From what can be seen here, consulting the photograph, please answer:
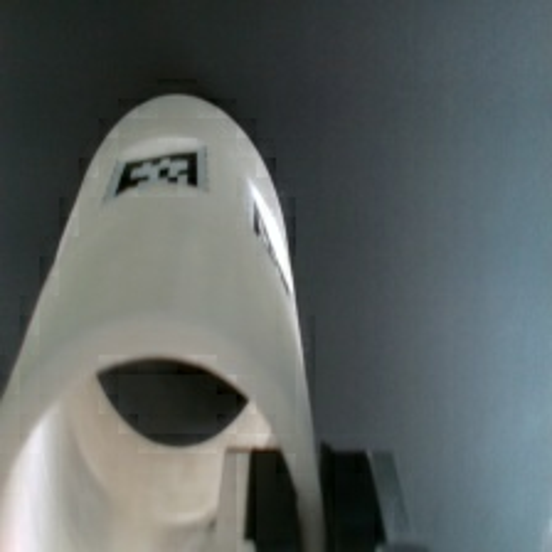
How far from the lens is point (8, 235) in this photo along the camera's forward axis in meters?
0.17

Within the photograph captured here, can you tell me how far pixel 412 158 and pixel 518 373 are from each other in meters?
0.07

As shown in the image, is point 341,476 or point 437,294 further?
point 437,294

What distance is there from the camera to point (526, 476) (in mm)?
181

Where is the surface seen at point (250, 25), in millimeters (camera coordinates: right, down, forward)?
(-12, -55, 156)

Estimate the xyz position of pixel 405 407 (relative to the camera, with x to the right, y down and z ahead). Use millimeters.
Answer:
(57, 35, 178)

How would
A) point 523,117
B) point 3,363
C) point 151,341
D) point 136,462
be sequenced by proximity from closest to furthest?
point 151,341 < point 136,462 < point 523,117 < point 3,363

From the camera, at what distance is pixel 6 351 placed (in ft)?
0.59

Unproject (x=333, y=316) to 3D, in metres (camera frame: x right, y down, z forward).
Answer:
(0.024, 0.011, 0.173)

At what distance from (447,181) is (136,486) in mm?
135

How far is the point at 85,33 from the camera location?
0.16 metres

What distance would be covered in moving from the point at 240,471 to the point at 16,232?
0.14 m

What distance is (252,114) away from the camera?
0.527 feet

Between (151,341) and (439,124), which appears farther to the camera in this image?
(439,124)

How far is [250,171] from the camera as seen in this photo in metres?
0.11

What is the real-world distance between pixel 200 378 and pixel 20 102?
0.10 meters

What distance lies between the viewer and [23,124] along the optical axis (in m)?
0.16

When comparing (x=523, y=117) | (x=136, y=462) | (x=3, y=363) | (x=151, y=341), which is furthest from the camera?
(x=3, y=363)

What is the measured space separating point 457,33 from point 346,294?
0.240 feet

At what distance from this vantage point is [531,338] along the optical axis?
6.74 inches

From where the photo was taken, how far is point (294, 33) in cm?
15.5

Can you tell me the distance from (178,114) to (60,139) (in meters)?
0.08

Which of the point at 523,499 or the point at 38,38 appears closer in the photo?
the point at 38,38
